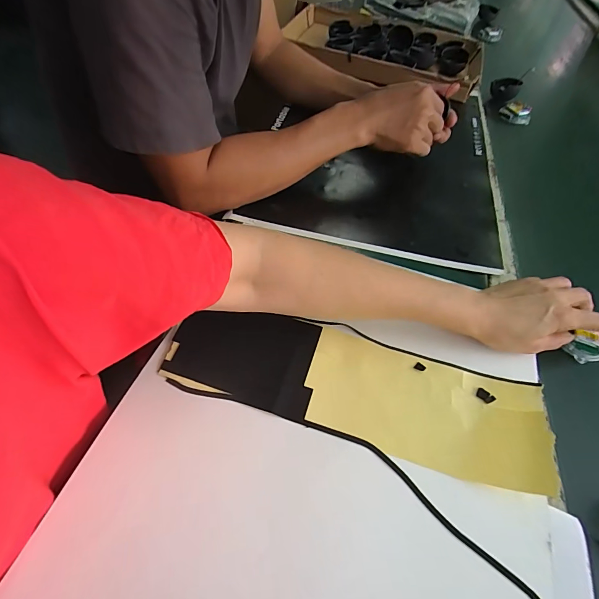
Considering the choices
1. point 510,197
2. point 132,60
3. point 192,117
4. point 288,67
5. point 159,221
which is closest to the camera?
point 159,221

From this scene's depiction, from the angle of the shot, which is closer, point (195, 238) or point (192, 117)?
point (195, 238)

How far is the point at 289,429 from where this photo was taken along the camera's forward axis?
32.1 cm

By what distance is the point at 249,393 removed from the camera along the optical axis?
13.07 inches

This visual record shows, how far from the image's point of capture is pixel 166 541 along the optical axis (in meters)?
0.280

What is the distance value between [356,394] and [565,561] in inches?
7.71

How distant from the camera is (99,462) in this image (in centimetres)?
29.4

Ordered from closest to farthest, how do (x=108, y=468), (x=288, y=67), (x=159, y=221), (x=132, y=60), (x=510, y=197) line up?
(x=159, y=221), (x=108, y=468), (x=132, y=60), (x=288, y=67), (x=510, y=197)

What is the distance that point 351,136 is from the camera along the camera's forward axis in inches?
19.10

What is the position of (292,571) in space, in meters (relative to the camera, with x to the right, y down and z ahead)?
(-0.005, 0.208, 0.275)

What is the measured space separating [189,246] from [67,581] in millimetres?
252

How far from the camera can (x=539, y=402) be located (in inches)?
13.38

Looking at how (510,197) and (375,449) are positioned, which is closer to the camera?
(375,449)

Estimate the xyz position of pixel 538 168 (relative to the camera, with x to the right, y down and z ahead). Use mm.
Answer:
(681, -375, 1022)

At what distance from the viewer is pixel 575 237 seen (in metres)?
1.075

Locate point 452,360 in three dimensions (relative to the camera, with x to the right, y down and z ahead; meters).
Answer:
(0.159, 0.064, 0.374)

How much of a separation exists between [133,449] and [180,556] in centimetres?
9.0

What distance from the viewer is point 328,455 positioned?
31.3 centimetres

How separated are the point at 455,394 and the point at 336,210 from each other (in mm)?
295

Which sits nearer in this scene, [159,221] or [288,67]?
[159,221]

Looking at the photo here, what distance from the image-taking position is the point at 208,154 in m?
0.422

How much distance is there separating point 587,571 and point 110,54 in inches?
23.06

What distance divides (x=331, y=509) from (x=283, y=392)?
0.103 m
